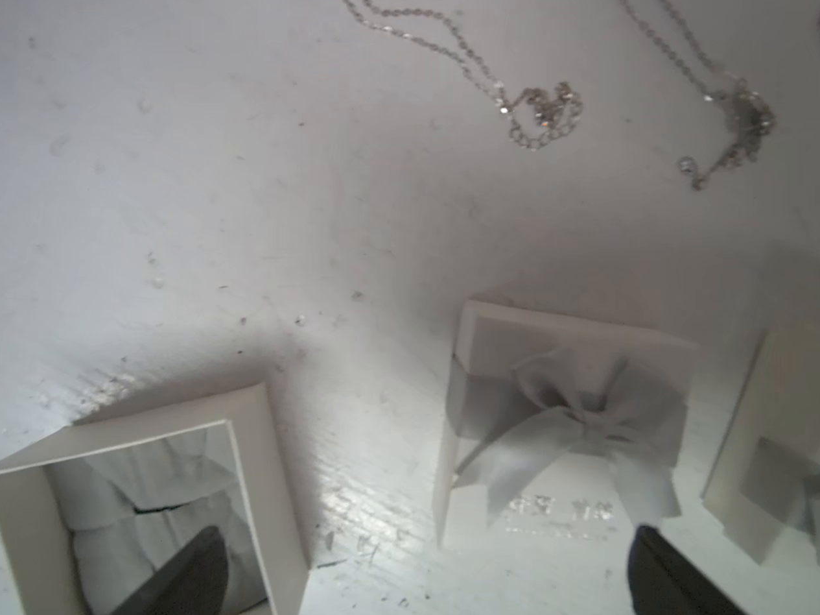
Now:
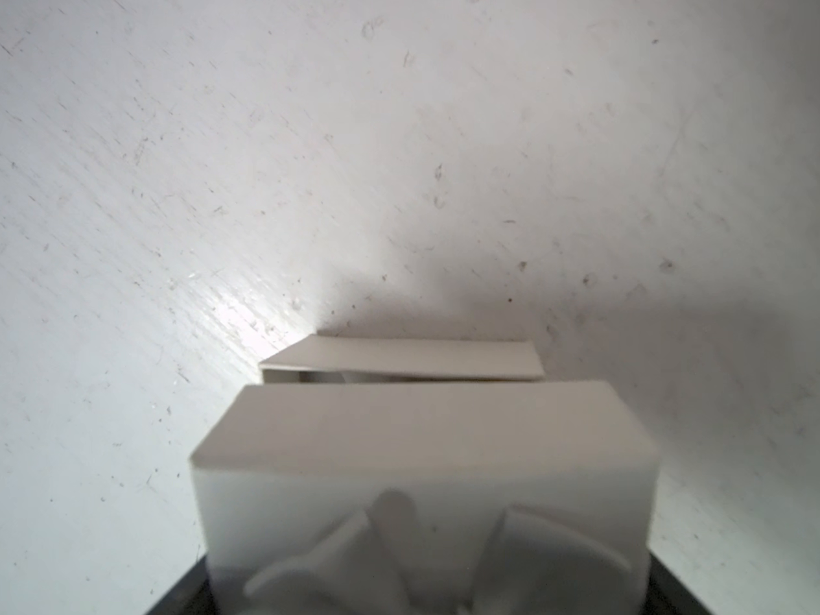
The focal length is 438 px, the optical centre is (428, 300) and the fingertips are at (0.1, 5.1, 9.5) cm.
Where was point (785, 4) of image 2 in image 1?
[390, 83]
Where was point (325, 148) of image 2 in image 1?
[39, 256]
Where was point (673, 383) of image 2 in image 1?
[385, 387]
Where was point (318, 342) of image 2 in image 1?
[69, 433]
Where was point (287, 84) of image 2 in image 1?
out of view
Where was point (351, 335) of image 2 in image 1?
[104, 417]
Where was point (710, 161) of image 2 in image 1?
[367, 209]
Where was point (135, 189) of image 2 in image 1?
out of view
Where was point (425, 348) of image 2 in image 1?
[167, 413]
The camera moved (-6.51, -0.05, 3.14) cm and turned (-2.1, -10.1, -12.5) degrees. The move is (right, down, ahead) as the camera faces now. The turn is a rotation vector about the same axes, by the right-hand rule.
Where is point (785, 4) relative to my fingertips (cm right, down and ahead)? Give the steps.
In image 1: (390, 83)
Lens distortion: small
With the camera's turn undone = (390, 83) rotated by (2.1, 10.1, 12.5) degrees = (518, 66)
Disparity in x = 518 - 785 = -267 px
Pixels from centre = 518 - 428 = 90 px
Depth = (focal length * move right - pixels from centre * move ahead) / disparity = (438 * (-6.51) - 90 * 3.14) / (-267) = (-2851.38 - 282.6) / (-267) = -3133.98 / (-267) = 11.7 cm
Right of the camera: about 9.6 cm
Down from the camera: about -7.4 cm
Offset = (right, down, depth) - fingertips = (9.6, -7.4, 11.7) - (0.1, 5.1, 9.5) = (9.5, -12.5, 2.2) cm
Would the fingertips close on that exact spot? no
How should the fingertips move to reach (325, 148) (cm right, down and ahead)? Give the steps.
In image 1: (39, 256)
Lens distortion: small
With the camera's turn undone = (39, 256) rotated by (2.1, 10.1, 12.5) degrees = (174, 180)
Disparity in x = 174 - 325 = -151 px
Pixels from centre = 174 - 428 = -254 px
Depth = (focal length * move right - pixels from centre * move ahead) / disparity = (438 * (-6.51) - (-254) * 3.14) / (-151) = (-2851.38 - (-797.56)) / (-151) = -2053.82 / (-151) = 13.6 cm
Right of the camera: about -3.2 cm
Down from the camera: about -4.4 cm
Offset = (right, down, depth) - fingertips = (-3.2, -4.4, 13.6) - (0.1, 5.1, 9.5) = (-3.3, -9.5, 4.1) cm
Would the fingertips close on that exact spot? no
